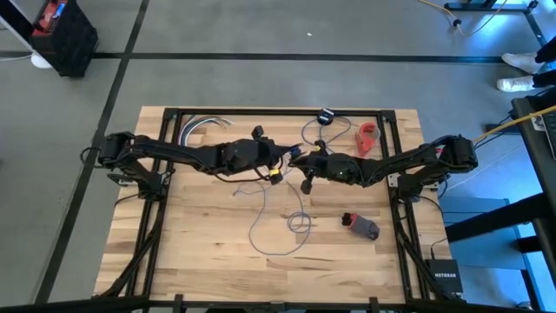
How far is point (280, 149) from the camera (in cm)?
86.5
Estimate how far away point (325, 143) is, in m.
0.918
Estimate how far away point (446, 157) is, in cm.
72.7
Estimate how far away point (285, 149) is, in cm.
87.0
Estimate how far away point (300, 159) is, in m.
0.931
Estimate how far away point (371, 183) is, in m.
0.830
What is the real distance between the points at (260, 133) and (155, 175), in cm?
38.6
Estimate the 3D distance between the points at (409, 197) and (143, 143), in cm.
82.5
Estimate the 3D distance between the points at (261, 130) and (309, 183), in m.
0.223
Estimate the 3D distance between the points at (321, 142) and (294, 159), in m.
0.111
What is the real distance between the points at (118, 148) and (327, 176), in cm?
59.3
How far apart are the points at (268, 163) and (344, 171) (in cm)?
22.3
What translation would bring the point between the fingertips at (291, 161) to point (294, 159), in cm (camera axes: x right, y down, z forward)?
0.8, -0.6, -0.9
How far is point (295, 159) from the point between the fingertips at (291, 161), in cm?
2.0
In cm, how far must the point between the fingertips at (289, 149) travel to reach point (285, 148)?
2.1
